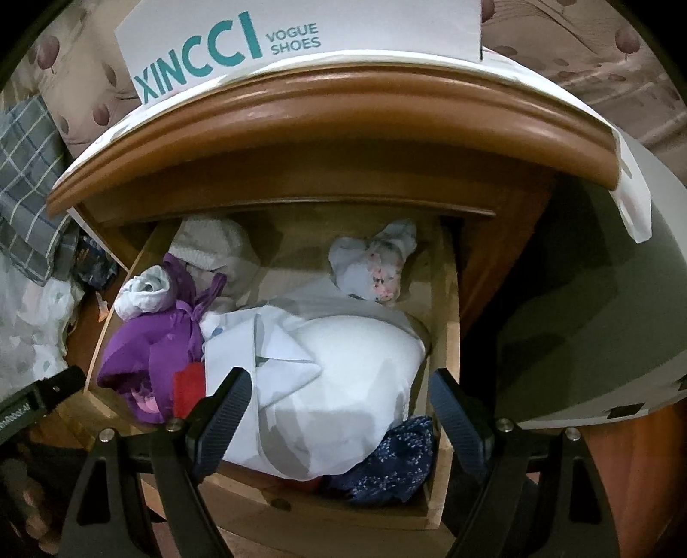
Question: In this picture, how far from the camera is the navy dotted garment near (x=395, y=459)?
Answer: The distance from the camera to the navy dotted garment near (x=395, y=459) is 0.136m.

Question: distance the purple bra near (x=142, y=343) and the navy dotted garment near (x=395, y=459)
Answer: The distance separating the purple bra near (x=142, y=343) and the navy dotted garment near (x=395, y=459) is roughly 0.233m.

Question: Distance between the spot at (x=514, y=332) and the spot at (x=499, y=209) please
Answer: The spot at (x=514, y=332) and the spot at (x=499, y=209) sit about 0.256m from each other.

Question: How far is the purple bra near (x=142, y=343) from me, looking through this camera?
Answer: Seen from the camera, the purple bra near (x=142, y=343) lies at a depth of 0.196m.

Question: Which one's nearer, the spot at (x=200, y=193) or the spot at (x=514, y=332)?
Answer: Of the spot at (x=200, y=193) and the spot at (x=514, y=332), the one in front from the camera's view is the spot at (x=200, y=193).

